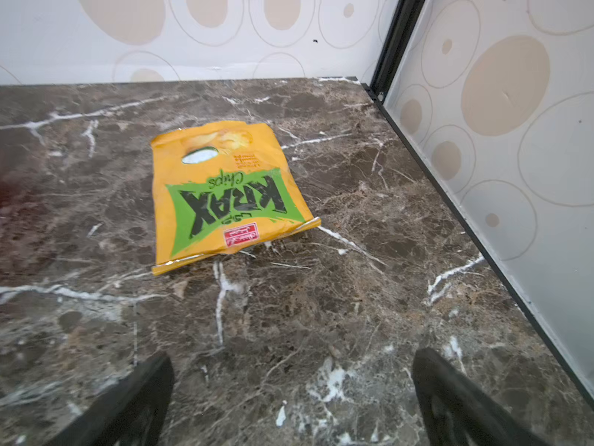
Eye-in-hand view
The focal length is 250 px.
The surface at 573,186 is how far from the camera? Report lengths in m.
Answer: 0.261
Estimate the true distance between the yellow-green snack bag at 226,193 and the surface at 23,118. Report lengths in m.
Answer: 0.303
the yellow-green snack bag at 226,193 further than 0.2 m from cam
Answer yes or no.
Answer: Yes.
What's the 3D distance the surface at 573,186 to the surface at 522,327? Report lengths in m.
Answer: 0.146
